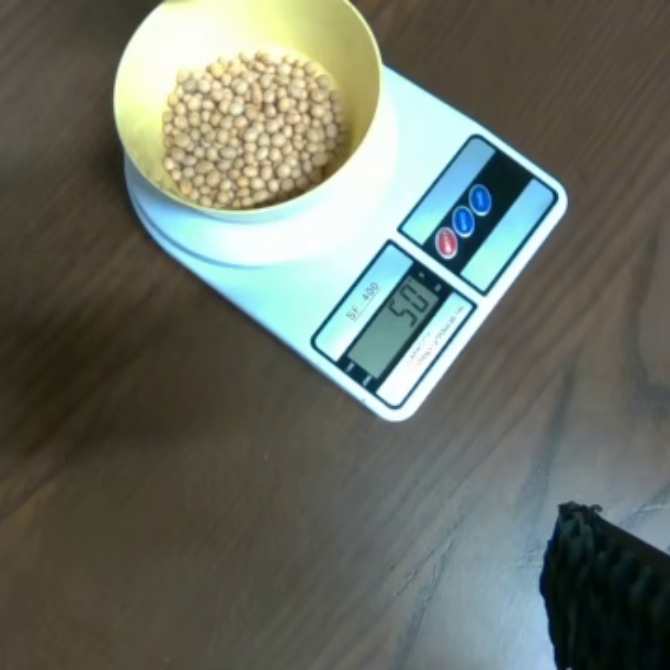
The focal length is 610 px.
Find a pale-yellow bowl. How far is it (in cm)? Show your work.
Position in the image: (194, 30)
Edge pixels: (116, 110), (376, 110)
Size in pixels = 376 − 116 = 260 px
Real size ≈ 11.7 cm
Depth = focal length × real size ÷ size in pixels = 610 × 11.7 ÷ 260 = 27.4 cm
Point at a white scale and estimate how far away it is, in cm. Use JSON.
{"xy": [371, 278], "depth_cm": 30.3}
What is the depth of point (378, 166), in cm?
30.5
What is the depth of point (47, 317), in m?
0.34
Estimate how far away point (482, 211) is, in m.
0.31
